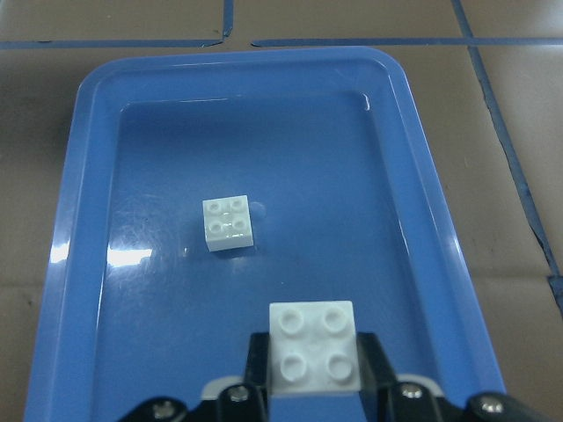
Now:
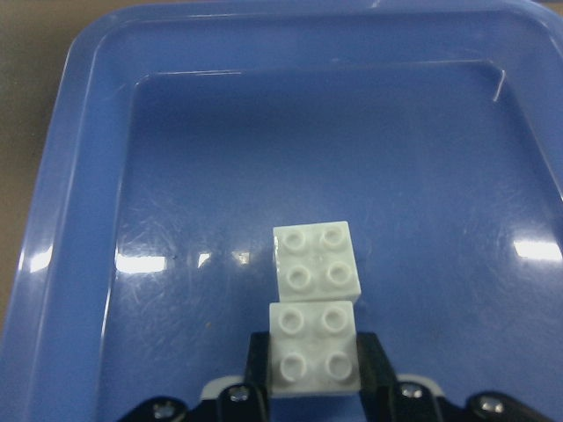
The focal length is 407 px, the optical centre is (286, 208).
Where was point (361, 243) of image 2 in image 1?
[261, 209]
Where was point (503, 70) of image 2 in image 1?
[366, 95]
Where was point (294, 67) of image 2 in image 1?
[227, 96]
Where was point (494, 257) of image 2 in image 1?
[341, 216]
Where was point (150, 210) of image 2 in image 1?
[131, 192]
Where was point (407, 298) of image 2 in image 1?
[285, 240]
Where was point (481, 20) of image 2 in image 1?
[348, 64]
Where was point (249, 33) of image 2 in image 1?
[195, 76]
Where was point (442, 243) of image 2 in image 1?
[310, 209]
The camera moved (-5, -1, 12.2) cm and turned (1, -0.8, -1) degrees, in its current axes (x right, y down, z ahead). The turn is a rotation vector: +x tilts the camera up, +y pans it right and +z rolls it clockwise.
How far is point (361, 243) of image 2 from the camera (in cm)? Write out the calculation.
In image 1: (261, 209)
Lens distortion: small
With the camera's turn undone = (261, 209) rotated by (-1, 0.8, 1) degrees = (267, 216)
Disparity in x = 267 - 361 = -94 px
Pixels from centre = 267 - 286 = -19 px
Depth = (focal length * move right - pixels from centre * move ahead) / disparity = (407 * (-5) - (-19) * 12.2) / (-94) = (-2035 - (-231.8)) / (-94) = -1803.2 / (-94) = 19.2 cm
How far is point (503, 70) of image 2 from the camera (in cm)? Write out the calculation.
In image 1: (366, 95)
Lens distortion: small
With the camera's turn undone = (366, 95) rotated by (-1, 0.8, 1) degrees = (373, 104)
Disparity in x = 373 - 503 = -130 px
Pixels from centre = 373 - 286 = 87 px
Depth = (focal length * move right - pixels from centre * move ahead) / disparity = (407 * (-5) - 87 * 12.2) / (-130) = (-2035 - 1061.4) / (-130) = -3096.4 / (-130) = 23.8 cm
